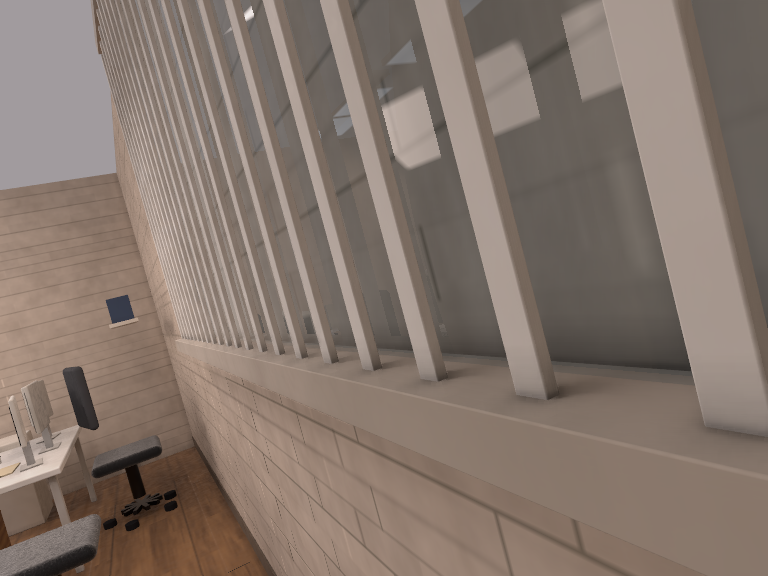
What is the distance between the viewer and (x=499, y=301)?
39.3cm

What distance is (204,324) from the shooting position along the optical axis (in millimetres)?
1960

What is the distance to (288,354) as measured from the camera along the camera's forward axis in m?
1.010

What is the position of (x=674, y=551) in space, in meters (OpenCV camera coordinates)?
(0.142, 0.129, 0.266)

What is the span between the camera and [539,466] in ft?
1.130

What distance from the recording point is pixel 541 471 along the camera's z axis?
344mm

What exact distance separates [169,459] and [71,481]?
0.981 meters

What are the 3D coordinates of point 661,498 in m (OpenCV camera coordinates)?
(0.135, 0.103, 0.264)

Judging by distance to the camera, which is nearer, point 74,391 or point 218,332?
point 218,332

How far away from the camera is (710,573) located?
0.250m

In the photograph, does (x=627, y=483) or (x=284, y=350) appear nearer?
(x=627, y=483)

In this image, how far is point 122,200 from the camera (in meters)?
6.127

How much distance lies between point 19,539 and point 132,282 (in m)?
2.674

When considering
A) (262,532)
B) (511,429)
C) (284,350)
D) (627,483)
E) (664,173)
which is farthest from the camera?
(262,532)

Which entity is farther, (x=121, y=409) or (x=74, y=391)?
(x=121, y=409)

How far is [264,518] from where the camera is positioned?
8.459ft

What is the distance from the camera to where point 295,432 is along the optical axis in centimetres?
152.3

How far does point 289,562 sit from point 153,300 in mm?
4642

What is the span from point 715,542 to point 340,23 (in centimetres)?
47.4

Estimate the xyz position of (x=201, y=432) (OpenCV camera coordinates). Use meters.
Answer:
(-1.630, 1.291, 4.837)

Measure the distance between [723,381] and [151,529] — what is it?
4644 millimetres

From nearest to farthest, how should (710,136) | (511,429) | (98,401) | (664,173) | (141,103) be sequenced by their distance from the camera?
(710,136)
(664,173)
(511,429)
(141,103)
(98,401)

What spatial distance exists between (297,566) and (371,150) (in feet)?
6.613
